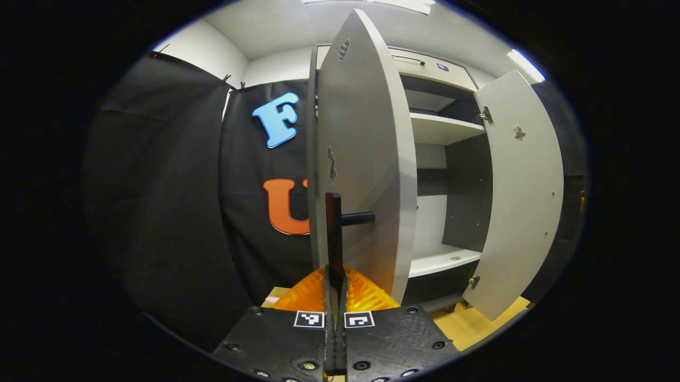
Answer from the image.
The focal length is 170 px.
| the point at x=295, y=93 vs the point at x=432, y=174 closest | The point at x=432, y=174 |
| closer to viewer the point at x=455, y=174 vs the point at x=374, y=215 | The point at x=374, y=215 |
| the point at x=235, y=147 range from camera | 73.0 cm |
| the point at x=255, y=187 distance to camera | 75.3 cm |
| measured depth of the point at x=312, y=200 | 29.9 cm |
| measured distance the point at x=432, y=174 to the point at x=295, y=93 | 80.7 cm |
